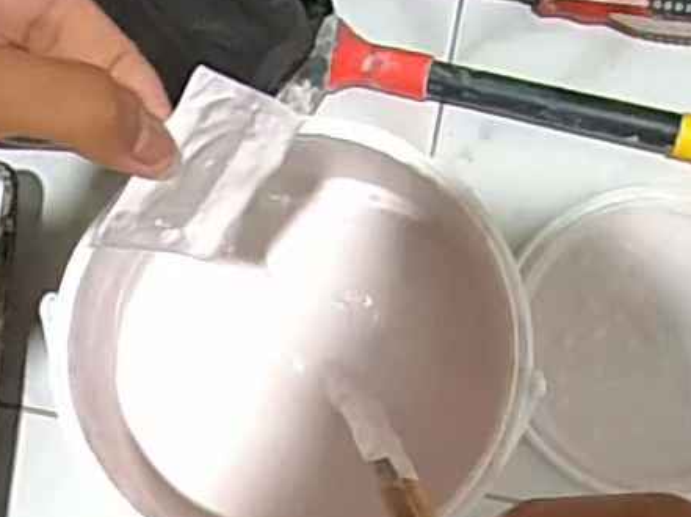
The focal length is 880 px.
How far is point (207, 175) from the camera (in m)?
0.26
